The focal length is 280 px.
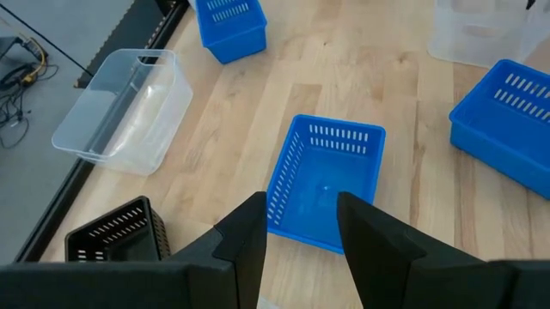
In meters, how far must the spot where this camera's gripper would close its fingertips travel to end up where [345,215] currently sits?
0.021

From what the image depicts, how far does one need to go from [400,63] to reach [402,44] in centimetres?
4.2

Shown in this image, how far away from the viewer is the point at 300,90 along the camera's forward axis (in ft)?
1.464

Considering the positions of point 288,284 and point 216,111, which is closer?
point 288,284

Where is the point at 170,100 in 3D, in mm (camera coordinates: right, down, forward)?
(-166, -88, 431)

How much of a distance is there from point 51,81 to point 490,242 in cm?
273.8

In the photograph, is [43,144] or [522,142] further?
[43,144]

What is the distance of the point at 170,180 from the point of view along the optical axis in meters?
0.418

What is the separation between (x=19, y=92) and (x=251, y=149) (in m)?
2.665

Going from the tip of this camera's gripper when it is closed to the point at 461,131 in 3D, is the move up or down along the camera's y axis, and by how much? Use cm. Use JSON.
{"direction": "up", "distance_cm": 4.8}

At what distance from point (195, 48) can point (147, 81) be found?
0.117 metres

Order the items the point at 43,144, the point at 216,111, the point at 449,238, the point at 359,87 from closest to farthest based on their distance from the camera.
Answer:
the point at 449,238 < the point at 359,87 < the point at 216,111 < the point at 43,144

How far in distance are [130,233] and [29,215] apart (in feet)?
5.608

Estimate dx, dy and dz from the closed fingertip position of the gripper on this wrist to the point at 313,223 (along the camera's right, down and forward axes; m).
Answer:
(0.034, 0.062, 0.231)

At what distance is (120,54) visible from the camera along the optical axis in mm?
460

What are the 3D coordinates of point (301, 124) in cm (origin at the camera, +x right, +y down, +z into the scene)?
(3.0, -4.3, 35.7)

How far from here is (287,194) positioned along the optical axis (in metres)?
0.357

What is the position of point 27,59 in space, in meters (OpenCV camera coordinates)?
(-2.081, -0.816, 2.299)

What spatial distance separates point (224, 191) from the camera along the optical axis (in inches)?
15.35

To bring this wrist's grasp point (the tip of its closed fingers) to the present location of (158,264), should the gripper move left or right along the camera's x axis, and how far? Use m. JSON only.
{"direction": "left", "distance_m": 0.025}

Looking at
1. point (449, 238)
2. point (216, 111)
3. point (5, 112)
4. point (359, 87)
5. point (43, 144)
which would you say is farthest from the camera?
point (5, 112)

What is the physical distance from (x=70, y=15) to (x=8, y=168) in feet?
4.891

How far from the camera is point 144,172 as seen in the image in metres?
0.424

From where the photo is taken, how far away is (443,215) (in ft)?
1.036

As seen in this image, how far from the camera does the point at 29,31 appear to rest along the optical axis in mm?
2429

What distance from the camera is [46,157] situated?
1.747 m

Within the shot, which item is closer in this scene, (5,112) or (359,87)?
(359,87)
